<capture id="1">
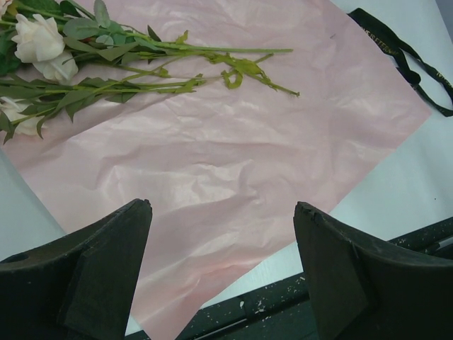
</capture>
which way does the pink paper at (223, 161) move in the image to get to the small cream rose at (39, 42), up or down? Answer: up
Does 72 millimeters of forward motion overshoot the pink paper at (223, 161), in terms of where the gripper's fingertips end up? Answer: No
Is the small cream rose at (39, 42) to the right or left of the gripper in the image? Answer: left
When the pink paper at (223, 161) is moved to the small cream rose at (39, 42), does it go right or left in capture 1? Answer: left
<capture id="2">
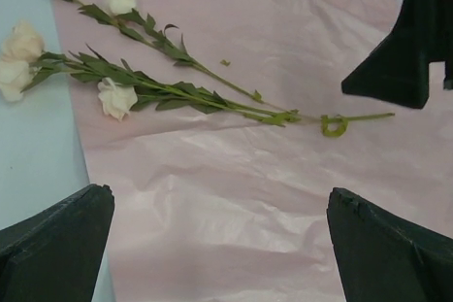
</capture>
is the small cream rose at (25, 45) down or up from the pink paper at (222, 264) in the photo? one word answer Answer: up
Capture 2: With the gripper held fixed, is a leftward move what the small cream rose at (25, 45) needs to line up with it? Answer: No
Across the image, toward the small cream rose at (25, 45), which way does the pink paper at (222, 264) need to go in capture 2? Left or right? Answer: left
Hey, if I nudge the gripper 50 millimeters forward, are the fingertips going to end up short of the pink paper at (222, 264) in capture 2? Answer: Yes
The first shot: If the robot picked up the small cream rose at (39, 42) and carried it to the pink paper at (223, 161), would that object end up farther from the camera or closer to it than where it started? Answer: farther
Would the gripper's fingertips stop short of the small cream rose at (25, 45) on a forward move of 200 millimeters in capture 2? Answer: Yes
